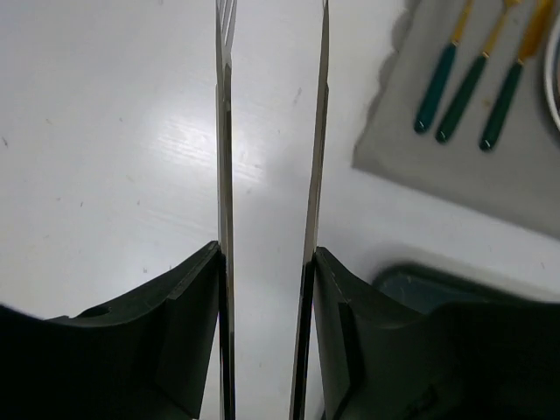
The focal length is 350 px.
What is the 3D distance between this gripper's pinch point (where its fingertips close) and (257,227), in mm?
191

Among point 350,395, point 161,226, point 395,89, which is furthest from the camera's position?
point 161,226

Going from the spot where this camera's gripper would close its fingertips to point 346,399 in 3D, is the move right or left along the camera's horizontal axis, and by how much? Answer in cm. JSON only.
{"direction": "right", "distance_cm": 2.0}

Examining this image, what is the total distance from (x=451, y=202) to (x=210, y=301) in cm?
28.8

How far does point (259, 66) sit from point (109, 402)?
1.018 feet

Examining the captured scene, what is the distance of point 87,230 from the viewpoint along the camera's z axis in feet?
1.112

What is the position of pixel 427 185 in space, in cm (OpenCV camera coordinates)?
(14.0, -2.6, 32.5)

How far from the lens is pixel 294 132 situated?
0.328m

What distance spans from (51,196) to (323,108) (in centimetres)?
27.9

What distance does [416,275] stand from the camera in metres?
0.342

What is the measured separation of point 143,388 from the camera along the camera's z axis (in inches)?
2.73

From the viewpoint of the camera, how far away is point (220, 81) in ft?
1.055

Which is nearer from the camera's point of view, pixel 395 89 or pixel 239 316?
pixel 395 89

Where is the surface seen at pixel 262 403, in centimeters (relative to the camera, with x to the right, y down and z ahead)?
(-1.8, 20.1, 36.1)

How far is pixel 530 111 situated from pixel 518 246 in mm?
130

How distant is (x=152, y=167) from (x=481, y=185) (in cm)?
31.6

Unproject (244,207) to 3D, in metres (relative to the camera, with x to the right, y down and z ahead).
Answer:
(-0.035, -0.005, 0.337)

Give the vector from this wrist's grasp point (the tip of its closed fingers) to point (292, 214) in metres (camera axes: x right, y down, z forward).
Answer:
(0.018, -0.015, 0.188)

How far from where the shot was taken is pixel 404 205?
336 millimetres

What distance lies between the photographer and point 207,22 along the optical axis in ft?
1.033

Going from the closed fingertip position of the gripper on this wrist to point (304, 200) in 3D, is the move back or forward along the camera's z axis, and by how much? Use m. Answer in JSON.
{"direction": "forward", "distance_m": 0.186}

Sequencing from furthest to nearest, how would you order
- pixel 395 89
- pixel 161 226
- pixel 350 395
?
1. pixel 161 226
2. pixel 395 89
3. pixel 350 395

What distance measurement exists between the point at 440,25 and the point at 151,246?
34.0cm

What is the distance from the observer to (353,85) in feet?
1.054

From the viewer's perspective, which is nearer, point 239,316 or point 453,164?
point 453,164

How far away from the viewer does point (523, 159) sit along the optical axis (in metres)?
0.323

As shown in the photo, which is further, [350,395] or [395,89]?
[395,89]
